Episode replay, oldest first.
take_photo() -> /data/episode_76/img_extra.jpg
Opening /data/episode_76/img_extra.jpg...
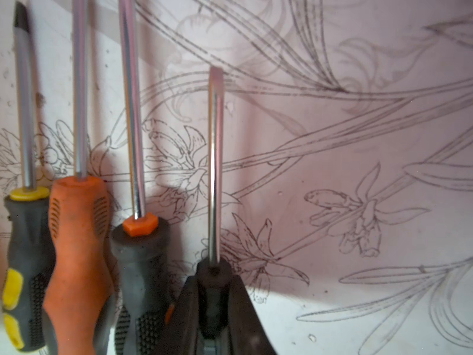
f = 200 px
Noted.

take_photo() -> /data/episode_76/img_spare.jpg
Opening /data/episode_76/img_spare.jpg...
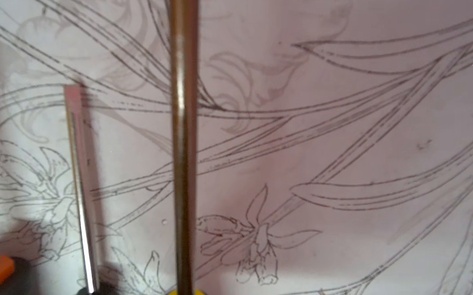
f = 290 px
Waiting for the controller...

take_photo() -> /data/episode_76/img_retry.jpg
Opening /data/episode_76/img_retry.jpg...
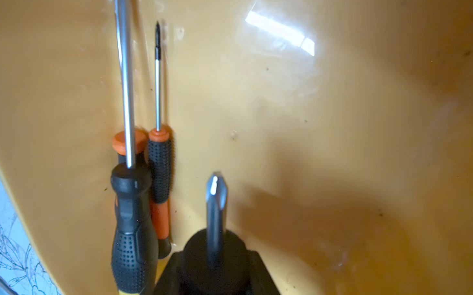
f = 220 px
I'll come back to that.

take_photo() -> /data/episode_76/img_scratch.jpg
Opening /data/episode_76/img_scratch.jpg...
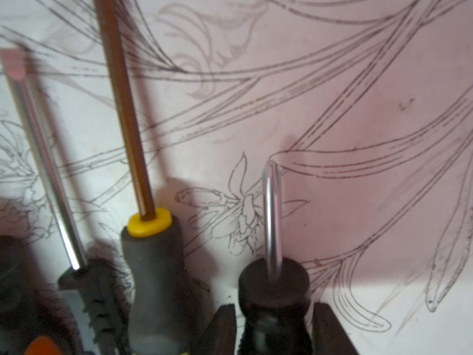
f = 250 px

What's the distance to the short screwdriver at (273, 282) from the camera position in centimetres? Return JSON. {"value_cm": 8.7}
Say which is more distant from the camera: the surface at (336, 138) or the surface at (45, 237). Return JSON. {"value": "surface at (45, 237)"}
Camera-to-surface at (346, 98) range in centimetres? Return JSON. {"value_cm": 7.5}
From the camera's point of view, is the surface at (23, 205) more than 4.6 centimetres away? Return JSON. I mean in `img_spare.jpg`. {"value": true}
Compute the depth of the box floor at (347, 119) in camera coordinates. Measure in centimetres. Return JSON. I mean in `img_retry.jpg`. {"value_cm": 9.0}
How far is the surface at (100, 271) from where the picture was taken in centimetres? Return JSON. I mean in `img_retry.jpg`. {"value_cm": 13.2}
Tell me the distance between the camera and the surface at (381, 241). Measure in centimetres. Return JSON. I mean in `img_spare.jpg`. {"value_cm": 11.7}
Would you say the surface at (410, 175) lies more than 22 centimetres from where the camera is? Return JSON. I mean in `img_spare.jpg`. {"value": false}
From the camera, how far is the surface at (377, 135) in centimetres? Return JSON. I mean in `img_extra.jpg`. {"value_cm": 8.3}
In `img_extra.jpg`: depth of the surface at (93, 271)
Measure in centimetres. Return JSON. {"value_cm": 8.5}
